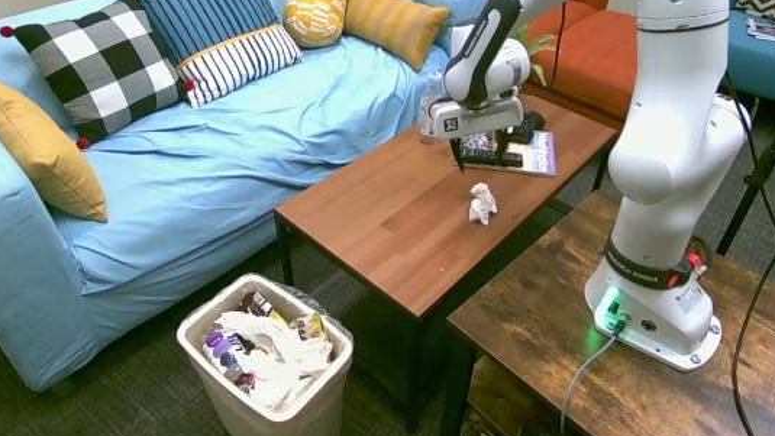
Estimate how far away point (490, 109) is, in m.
1.248
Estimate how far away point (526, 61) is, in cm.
110.4
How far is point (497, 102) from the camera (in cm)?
122.1
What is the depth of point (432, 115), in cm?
124.8
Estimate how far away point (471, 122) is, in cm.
125.3
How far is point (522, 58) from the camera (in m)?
1.099
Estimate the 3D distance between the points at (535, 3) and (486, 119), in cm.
37.1
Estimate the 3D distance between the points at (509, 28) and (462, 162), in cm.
42.3
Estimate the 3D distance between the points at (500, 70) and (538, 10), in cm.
16.0
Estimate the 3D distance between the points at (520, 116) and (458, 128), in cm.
13.9
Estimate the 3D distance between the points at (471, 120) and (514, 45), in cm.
21.0
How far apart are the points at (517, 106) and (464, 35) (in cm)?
21.3
